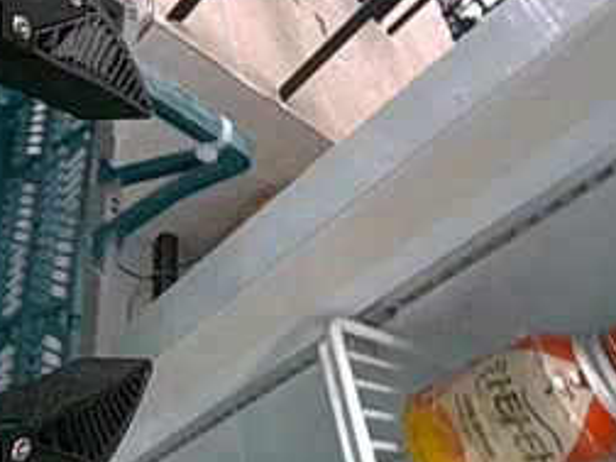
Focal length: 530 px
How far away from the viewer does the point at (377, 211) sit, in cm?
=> Roughly 25.7 centimetres.
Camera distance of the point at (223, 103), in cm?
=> Depth: 106.0 centimetres.
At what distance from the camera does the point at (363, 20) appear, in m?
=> The point at (363, 20) sits about 1.135 metres away.
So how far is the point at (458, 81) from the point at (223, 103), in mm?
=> About 886 millimetres apart.
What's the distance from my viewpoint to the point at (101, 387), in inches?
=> I'd say 5.7 inches.
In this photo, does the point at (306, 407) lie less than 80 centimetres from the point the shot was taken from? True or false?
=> True.
